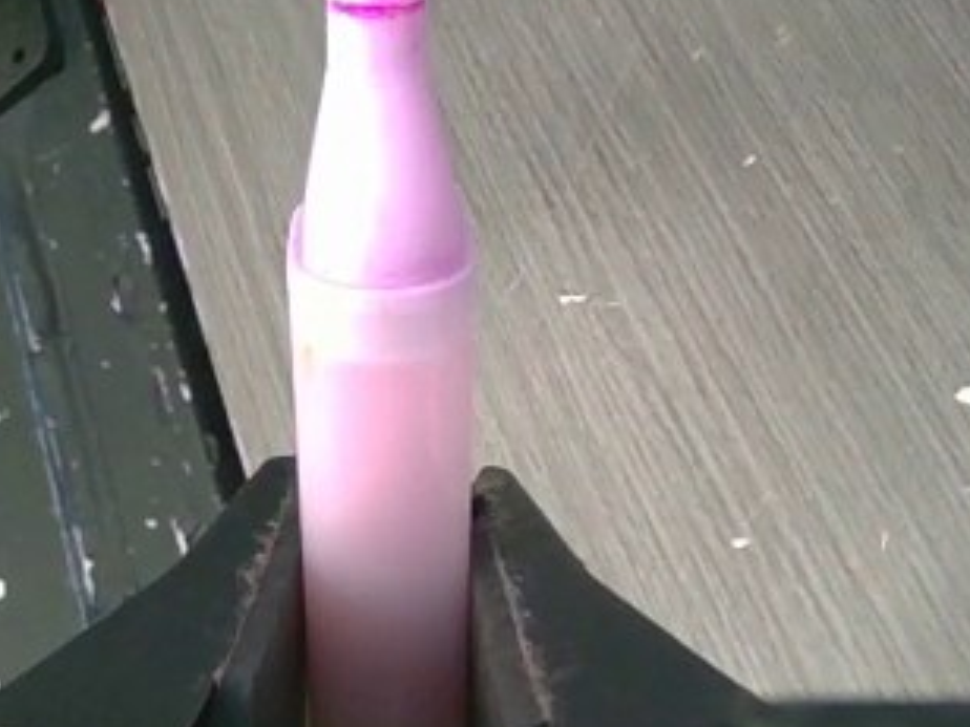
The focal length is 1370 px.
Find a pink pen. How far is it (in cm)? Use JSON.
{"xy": [382, 221], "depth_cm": 9.9}
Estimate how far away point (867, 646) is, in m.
0.298
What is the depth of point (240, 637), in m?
0.098
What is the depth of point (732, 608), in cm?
31.7
